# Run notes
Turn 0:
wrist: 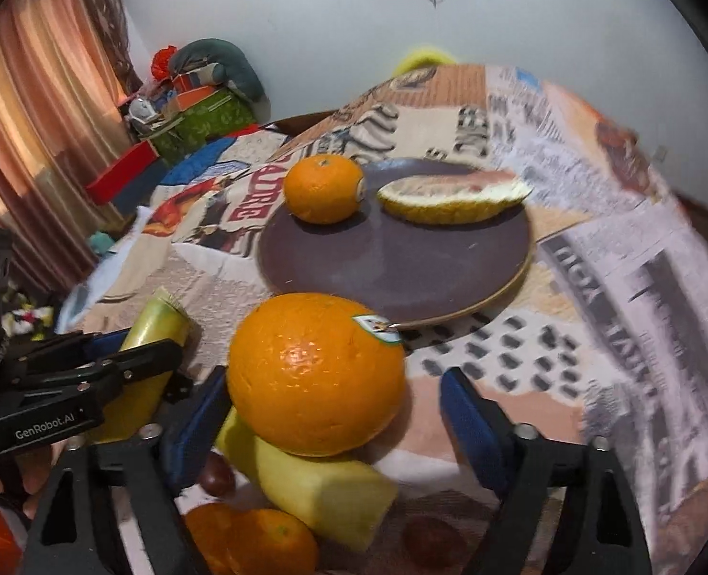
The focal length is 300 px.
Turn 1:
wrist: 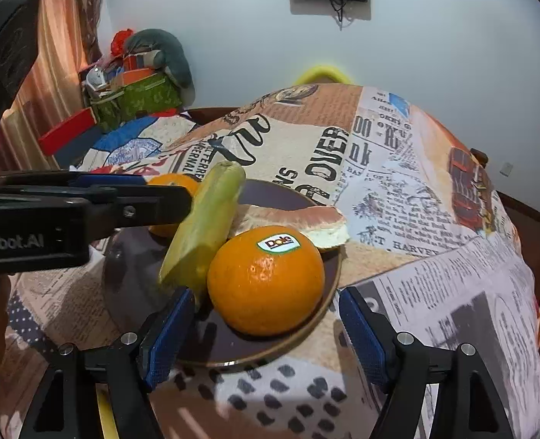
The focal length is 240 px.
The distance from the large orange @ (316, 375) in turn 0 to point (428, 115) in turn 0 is 0.390 m.
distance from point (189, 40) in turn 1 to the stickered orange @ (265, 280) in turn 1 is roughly 1.675 m
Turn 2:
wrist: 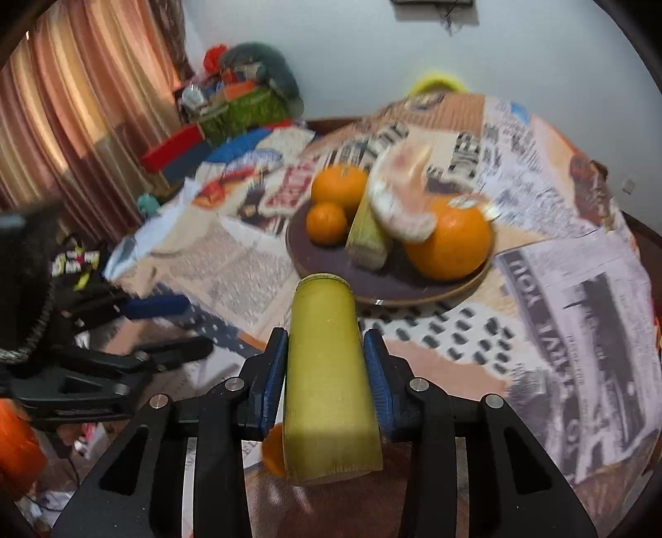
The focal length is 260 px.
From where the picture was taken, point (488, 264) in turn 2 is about 0.167 m away.
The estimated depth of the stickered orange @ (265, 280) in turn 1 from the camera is 0.109 m.
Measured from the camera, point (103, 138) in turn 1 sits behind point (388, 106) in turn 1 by 0.343 m.
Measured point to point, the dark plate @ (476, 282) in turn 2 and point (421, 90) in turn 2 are 1.317 m apart.
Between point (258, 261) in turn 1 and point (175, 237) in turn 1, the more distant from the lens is point (175, 237) in turn 1.
